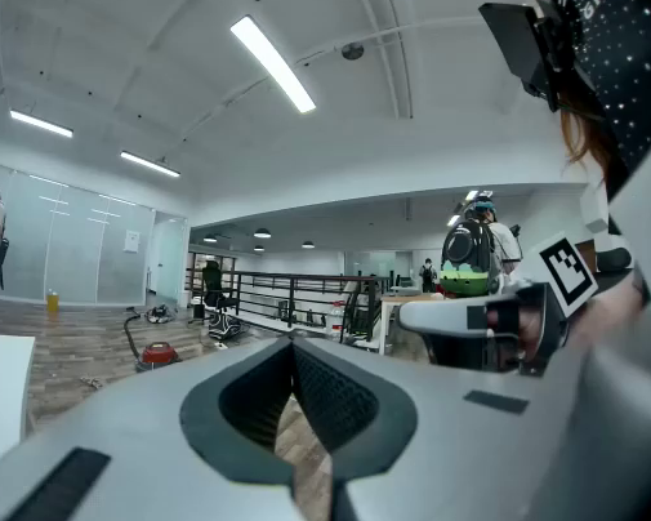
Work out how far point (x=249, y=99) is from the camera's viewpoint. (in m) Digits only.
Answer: 2.58
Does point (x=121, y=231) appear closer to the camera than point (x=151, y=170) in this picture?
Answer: yes
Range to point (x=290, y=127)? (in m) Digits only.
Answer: 3.36
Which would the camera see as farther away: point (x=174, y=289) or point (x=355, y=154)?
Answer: point (x=174, y=289)
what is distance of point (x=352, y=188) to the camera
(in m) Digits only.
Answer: 3.08
